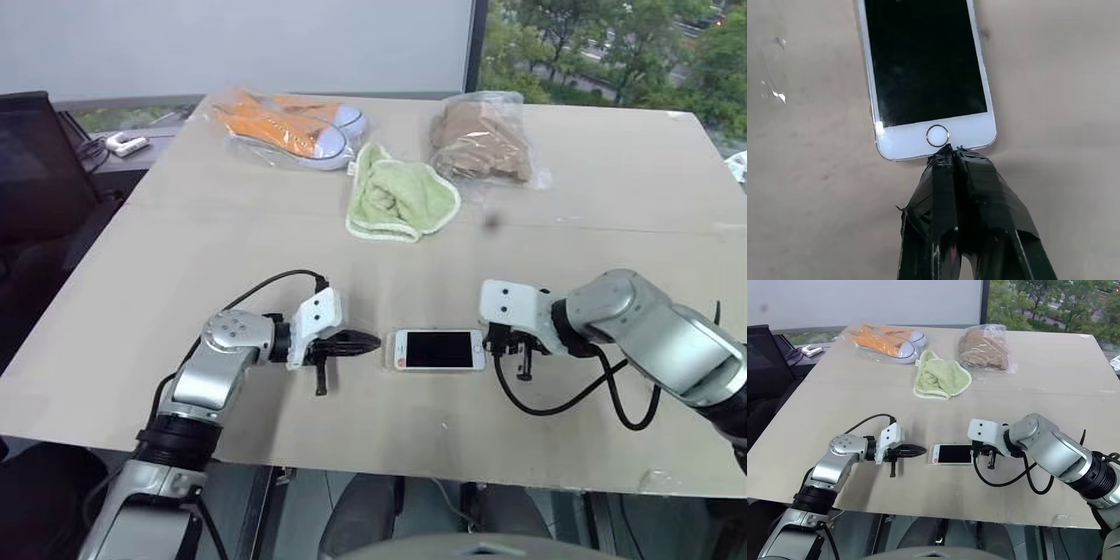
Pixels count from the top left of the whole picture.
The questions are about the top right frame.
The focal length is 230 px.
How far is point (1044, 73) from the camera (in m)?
0.129
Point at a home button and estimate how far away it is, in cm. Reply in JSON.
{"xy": [937, 135], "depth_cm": 11.7}
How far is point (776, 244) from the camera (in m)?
0.114
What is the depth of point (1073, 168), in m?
0.125
